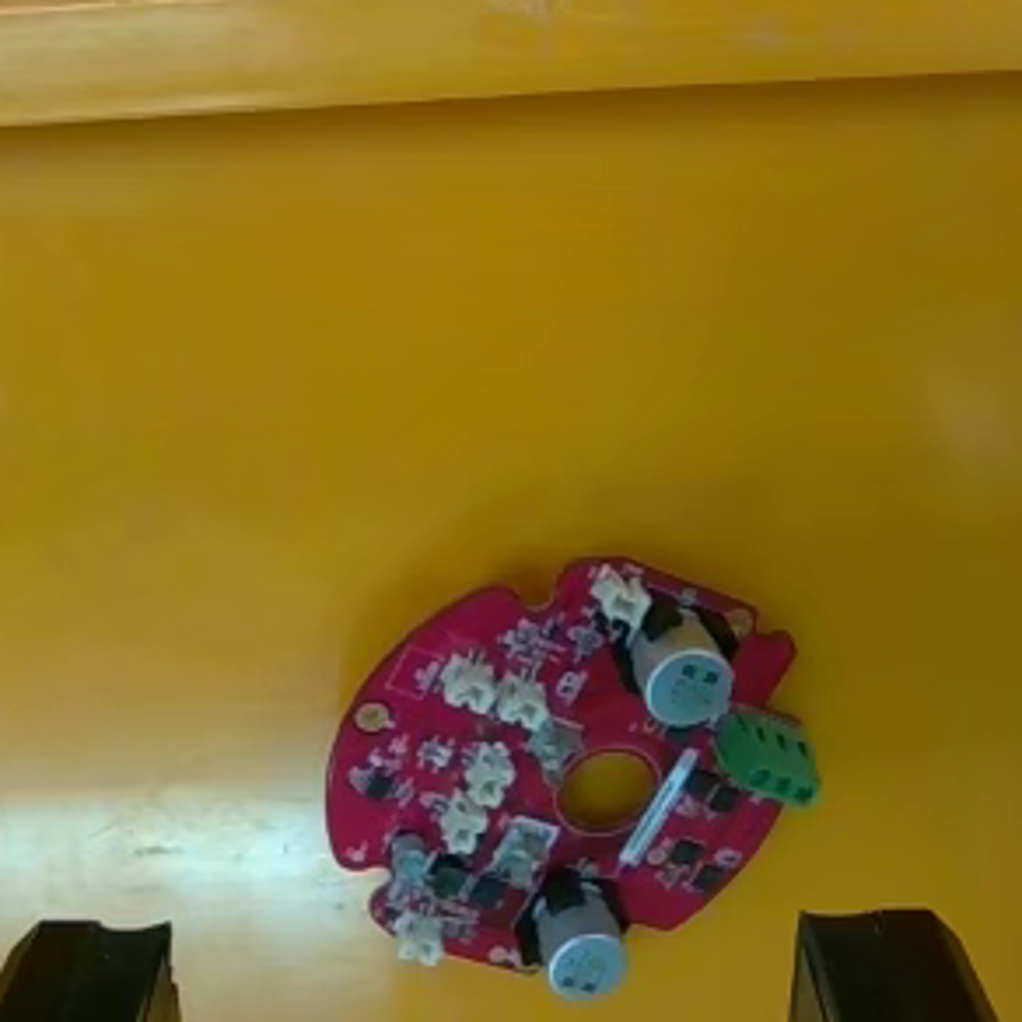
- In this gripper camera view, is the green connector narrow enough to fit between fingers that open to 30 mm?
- Yes
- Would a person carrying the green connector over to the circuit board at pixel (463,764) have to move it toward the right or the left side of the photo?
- Left
